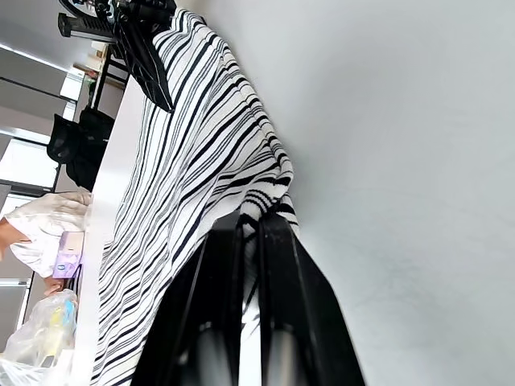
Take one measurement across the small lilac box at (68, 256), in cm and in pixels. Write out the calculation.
Real size ≈ 14.9 cm
Edges: (64, 277), (74, 232)
Size in the image = √((74 - 64)² + (277 - 232)²) = 46 px
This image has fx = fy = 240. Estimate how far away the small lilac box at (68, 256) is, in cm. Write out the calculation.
Distance = focal length × real size / size in the image = 240 × 14.9 / 46 = 77.7 cm
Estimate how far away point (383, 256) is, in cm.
8.5
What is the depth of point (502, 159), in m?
0.065
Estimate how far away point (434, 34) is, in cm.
8.6
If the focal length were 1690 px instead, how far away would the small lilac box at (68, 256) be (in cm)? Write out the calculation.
Distance = focal length × real size / size in the image = 1690 × 14.9 / 46 = 547.4 cm
